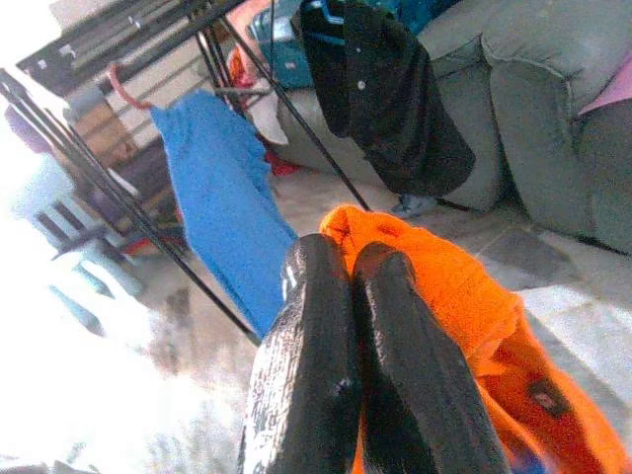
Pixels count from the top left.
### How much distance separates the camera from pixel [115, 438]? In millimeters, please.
The camera sees pixel [115, 438] at a depth of 1146 millimeters.

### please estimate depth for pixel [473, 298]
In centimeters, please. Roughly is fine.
In this image, the depth of pixel [473, 298] is roughly 10 centimeters.

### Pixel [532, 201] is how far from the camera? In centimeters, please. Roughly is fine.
In this image, the depth of pixel [532, 201] is roughly 93 centimeters.

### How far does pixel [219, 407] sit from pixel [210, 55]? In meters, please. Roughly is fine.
Measured point to point, pixel [210, 55] and pixel [219, 407] are 1.08 meters apart.

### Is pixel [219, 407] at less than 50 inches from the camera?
Yes.

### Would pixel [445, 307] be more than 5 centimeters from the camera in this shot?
Yes.

